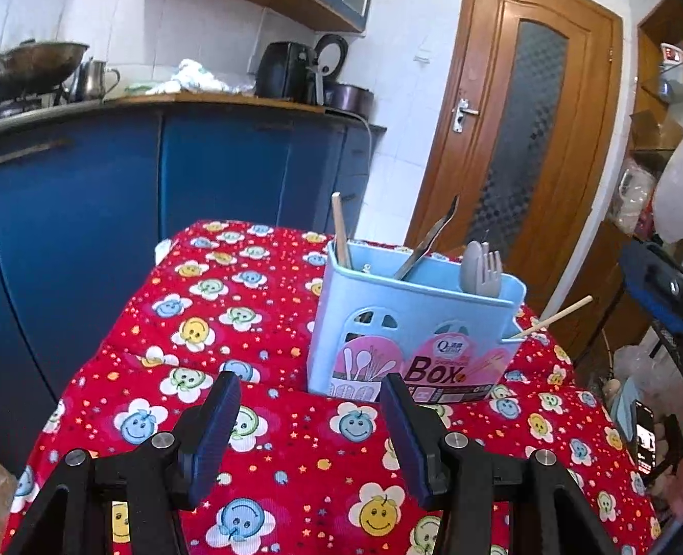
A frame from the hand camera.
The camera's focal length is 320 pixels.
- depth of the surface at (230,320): 292 mm.
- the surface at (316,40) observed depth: 1435 mm.
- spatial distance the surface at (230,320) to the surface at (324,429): 143 mm.
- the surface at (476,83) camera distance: 1210 mm.
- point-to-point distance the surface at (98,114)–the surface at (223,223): 324 mm.
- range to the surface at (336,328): 221 mm.
